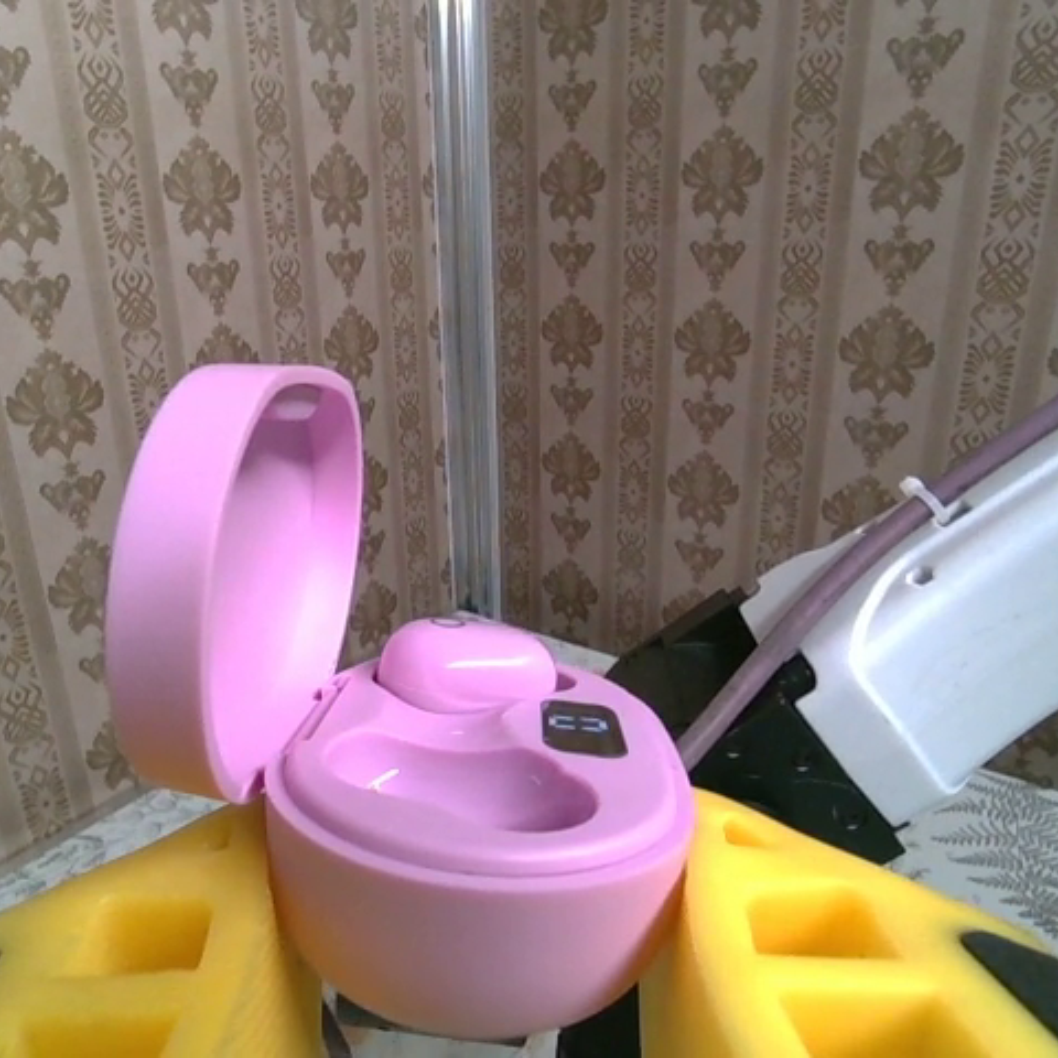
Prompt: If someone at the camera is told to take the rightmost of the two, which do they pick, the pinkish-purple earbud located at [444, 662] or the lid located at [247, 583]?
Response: the pinkish-purple earbud

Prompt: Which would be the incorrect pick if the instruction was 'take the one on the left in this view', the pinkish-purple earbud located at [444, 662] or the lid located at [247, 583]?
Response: the pinkish-purple earbud

